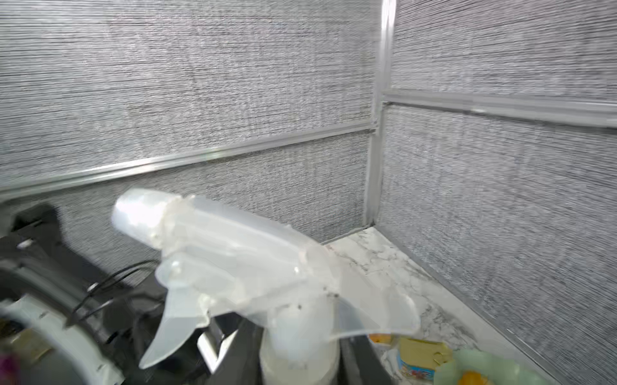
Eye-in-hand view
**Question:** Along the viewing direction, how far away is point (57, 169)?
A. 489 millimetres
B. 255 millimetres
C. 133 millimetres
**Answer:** A.

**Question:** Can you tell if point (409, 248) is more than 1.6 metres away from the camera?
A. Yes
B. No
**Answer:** B.

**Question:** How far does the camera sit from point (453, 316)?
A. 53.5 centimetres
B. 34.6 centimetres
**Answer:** A.

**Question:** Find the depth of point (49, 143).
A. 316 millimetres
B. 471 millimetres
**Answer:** B.

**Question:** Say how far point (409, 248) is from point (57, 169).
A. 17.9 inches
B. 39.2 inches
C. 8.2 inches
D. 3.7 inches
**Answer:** B.

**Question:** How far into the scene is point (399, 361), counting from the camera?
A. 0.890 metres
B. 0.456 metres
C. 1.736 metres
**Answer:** B.

